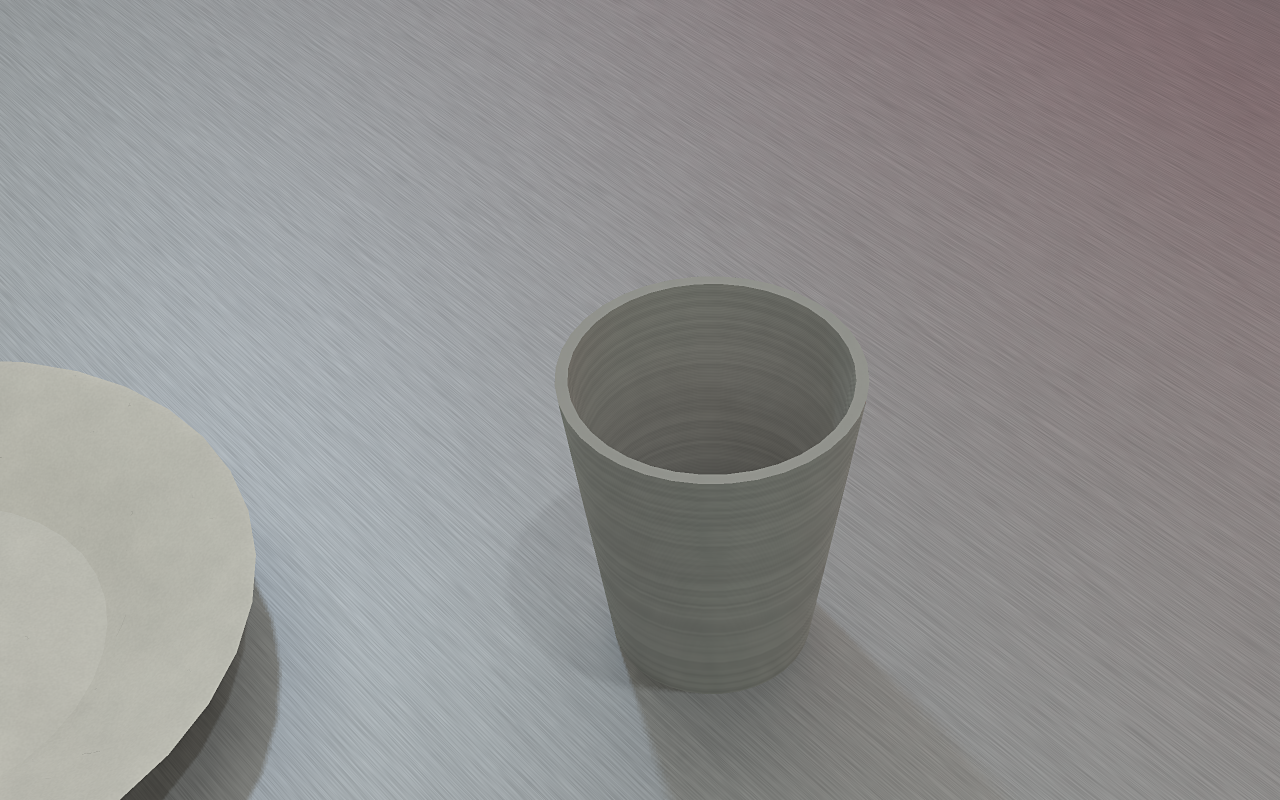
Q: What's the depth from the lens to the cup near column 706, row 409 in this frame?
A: About 52.0 centimeters
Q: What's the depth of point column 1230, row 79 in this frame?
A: About 71.3 centimeters
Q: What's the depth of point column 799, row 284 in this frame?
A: About 63.3 centimeters
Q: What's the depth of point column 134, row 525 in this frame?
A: About 54.7 centimeters
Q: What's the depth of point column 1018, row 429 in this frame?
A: About 58.2 centimeters
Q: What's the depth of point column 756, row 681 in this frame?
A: About 51.2 centimeters
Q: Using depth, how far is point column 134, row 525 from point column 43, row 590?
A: About 2.9 centimeters
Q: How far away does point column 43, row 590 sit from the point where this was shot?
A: About 53.8 centimeters
